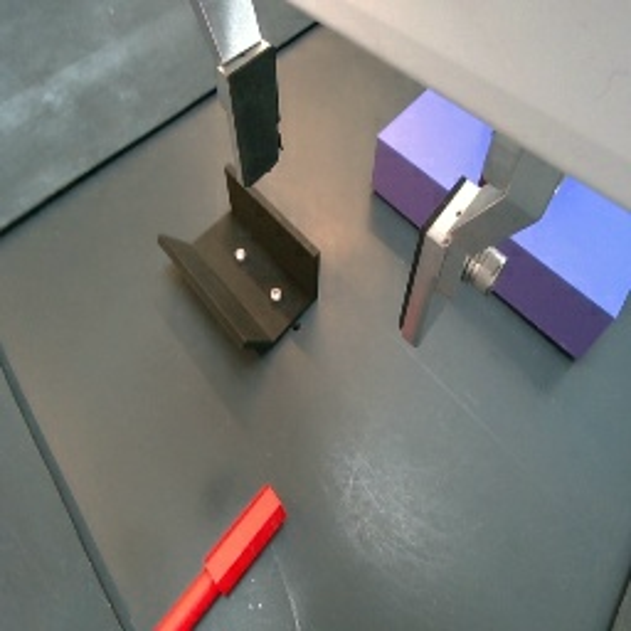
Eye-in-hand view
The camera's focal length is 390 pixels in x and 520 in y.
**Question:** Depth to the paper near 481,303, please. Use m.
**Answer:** not in this picture

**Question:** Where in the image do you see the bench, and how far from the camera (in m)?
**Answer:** 469,494, 0.283 metres

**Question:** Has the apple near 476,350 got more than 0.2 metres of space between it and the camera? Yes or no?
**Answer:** no apple in this image

